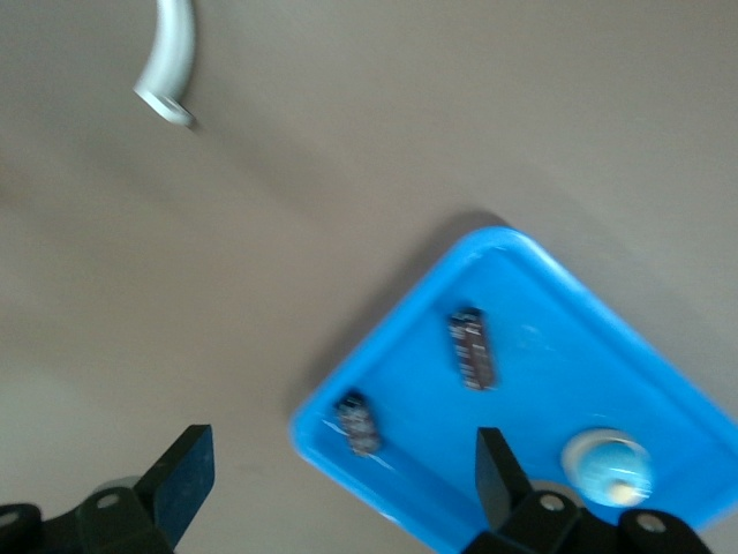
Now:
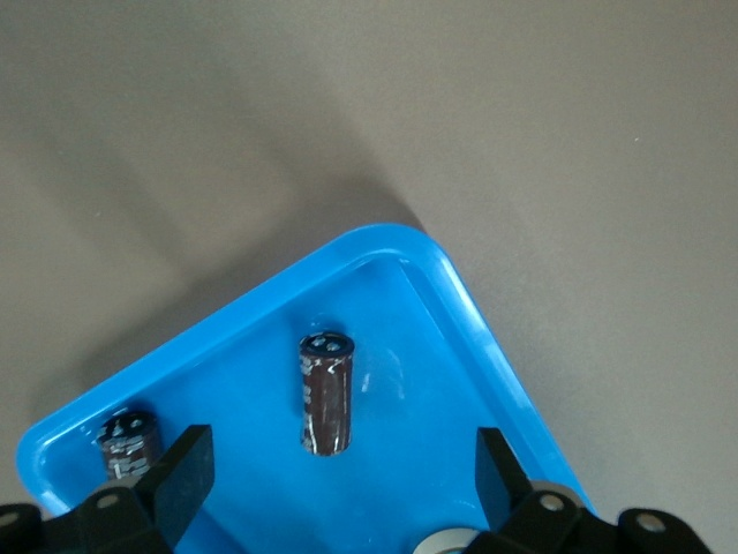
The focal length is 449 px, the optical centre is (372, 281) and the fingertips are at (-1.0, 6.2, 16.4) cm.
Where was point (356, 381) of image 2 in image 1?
[495, 336]
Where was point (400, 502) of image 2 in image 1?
[548, 417]
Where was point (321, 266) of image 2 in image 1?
[446, 268]
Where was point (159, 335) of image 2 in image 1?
[352, 341]
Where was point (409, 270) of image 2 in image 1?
[508, 255]
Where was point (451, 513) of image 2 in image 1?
[587, 420]
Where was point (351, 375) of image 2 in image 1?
[490, 333]
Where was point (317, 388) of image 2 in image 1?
[469, 347]
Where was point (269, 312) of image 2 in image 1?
[418, 307]
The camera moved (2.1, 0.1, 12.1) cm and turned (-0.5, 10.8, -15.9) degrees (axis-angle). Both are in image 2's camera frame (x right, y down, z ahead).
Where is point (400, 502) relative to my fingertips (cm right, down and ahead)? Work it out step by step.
Match in image 1: (548, 417)
Lens distortion: small
With the camera's turn undone = (548, 417) rotated by (0.5, -10.8, 15.9) degrees = (416, 436)
Parallax in y = 436 − 502 = -66 px
Pixels from centre = 436 − 281 = 155 px
Depth = (focal length × move down − pixels from centre × move ahead) ÷ parallax = (449 × 0.1 − 155 × 12.1) ÷ (-66) = (44.9 − 1875.5) ÷ (-66) = -1830.6 ÷ (-66) = 27.7 cm
Right of the camera = (x − centre x) × depth ÷ focal length = (400 − 372) × 27.7 ÷ 449 = 1.7 cm
Down from the camera = (y − centre y) × depth ÷ focal length = (502 − 281) × 27.7 ÷ 449 = 13.6 cm
From the fingertips = (right, down, depth) − fingertips = (1.7, 13.6, 27.7) − (-1.0, 6.2, 16.4) = (2.7, 7.4, 11.3) cm
Between the fingers? no
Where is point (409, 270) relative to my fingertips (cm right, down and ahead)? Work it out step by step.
Match in image 1: (508, 255)
Lens distortion: small
With the camera's turn undone = (508, 255) rotated by (0.5, -10.8, 15.9) degrees = (423, 278)
Parallax in x = 423 − 409 = 14 px
Pixels from centre = 423 − 372 = 51 px
Depth = (focal length × move right − pixels from centre × move ahead) ÷ parallax = (449 × 2.1 − 51 × 12.1) ÷ 14 = (942.9 − 617.1) ÷ 14 = 325.8 ÷ 14 = 23.3 cm
Right of the camera = (x − centre x) × depth ÷ focal length = (409 − 372) × 23.3 ÷ 449 = 1.9 cm
Down from the camera = (y − centre y) × depth ÷ focal length = (270 − 281) × 23.3 ÷ 449 = -0.6 cm
From the fingertips = (right, down, depth) − fingertips = (1.9, -0.6, 23.3) − (-1.0, 6.2, 16.4) = (2.9, -6.8, 6.9) cm
Between the fingers? no
